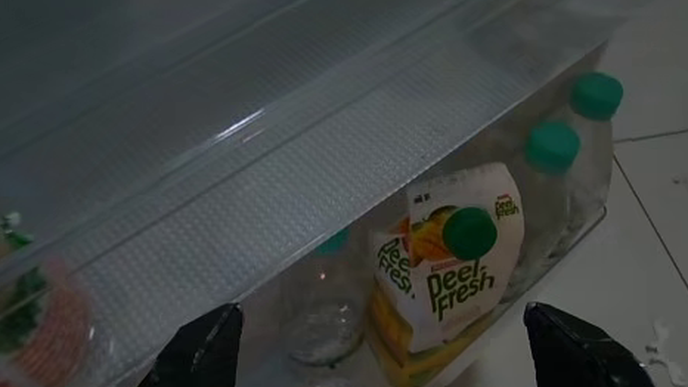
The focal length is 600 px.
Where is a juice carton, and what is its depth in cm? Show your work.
Position in the image: (443, 282)
Edges: (376, 273), (507, 280)
Size in the image = sqrt((507 - 376)^2 + (280 - 273)^2) = 131 px
True size ≈ 7.4 cm
Depth = focal length * true size / size in the image = 600 * 7.4 / 131 = 33.9 cm
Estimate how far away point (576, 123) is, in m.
0.344
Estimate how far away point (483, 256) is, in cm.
31.3
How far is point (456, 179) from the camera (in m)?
0.295
